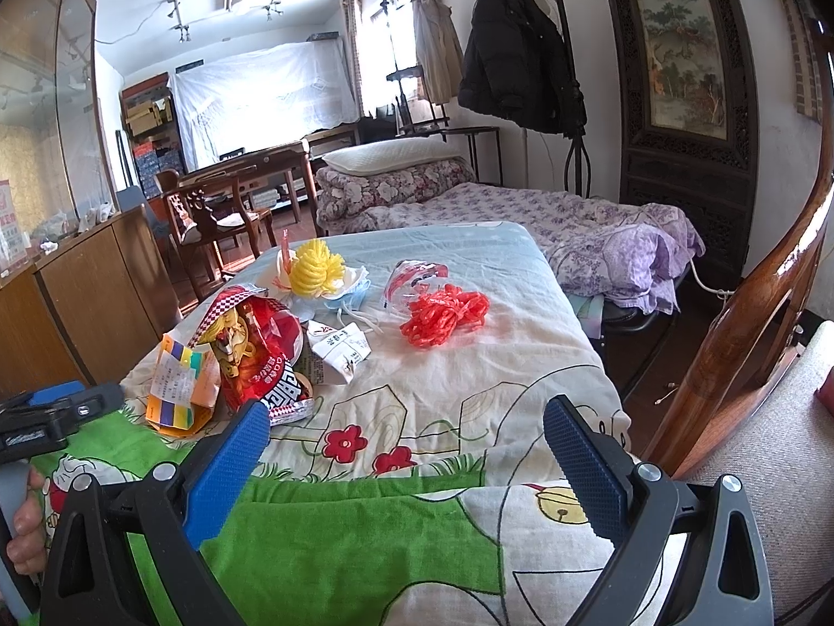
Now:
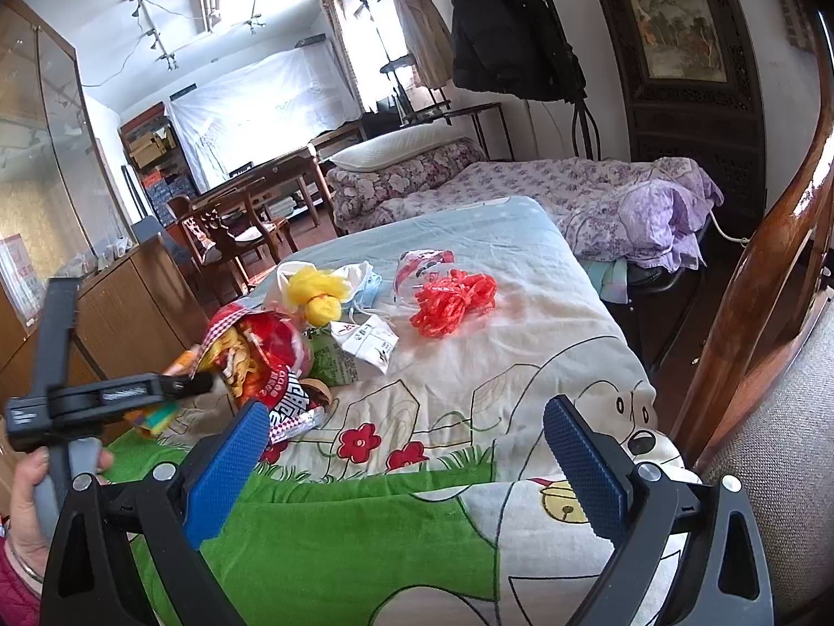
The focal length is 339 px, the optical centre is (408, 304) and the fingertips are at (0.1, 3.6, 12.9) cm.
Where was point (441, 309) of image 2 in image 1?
[434, 321]
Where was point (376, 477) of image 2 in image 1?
[366, 479]
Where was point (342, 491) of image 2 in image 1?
[330, 492]
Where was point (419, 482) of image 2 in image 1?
[409, 487]
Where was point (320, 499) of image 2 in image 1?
[311, 498]
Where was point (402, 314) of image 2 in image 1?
[390, 321]
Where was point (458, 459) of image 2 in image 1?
[450, 465]
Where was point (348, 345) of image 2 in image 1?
[318, 348]
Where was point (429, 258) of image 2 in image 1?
[424, 270]
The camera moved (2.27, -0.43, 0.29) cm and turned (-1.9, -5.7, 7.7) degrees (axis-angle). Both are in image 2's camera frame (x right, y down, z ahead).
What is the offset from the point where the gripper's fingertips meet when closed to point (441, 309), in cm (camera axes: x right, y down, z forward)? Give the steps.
In image 1: (434, 321)
Lens distortion: small
Without the rotation = (434, 321) rotated by (1.9, 5.7, -7.7) degrees = (469, 304)
Shift in x = 469 - 441 = 28 px
Pixels from centre = 469 - 408 = 61 px
Depth = (focal length × move right - pixels from centre × move ahead) / shift = (339 × 2.27 - 61 × 0.29) / 28 = (769.53 - 17.69) / 28 = 751.84 / 28 = 26.9 cm
Right of the camera = (x - centre x) × depth / focal length = (441 - 408) × 26.9 / 339 = 2.6 cm
Down from the camera = (y - centre y) × depth / focal length = (309 - 304) × 26.9 / 339 = 0.4 cm
Offset = (right, down, depth) - fingertips = (2.6, 0.4, 26.9) - (0.1, 3.6, 12.9) = (2.5, -3.2, 14.0) cm
If I closed now, would that point be between the fingertips? no
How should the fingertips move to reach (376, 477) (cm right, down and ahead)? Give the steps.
In image 1: (366, 479)
Lens distortion: significant, but it mostly cancels in the depth
Without the rotation = (366, 479) rotated by (1.9, 5.7, -7.7) degrees = (423, 466)
Shift in x = 423 - 376 = 47 px
Pixels from centre = 423 - 408 = 15 px
Depth = (focal length × move right - pixels from centre × move ahead) / shift = (339 × 2.27 - 15 × 0.29) / 47 = (769.53 - 4.35) / 47 = 765.18 / 47 = 16.3 cm
Right of the camera ≈ -1.7 cm
Down from the camera ≈ 9.2 cm
Offset = (right, down, depth) - fingertips = (-1.7, 9.2, 16.3) - (0.1, 3.6, 12.9) = (-1.8, 5.6, 3.4) cm
If I closed now, would that point be between the fingertips? no
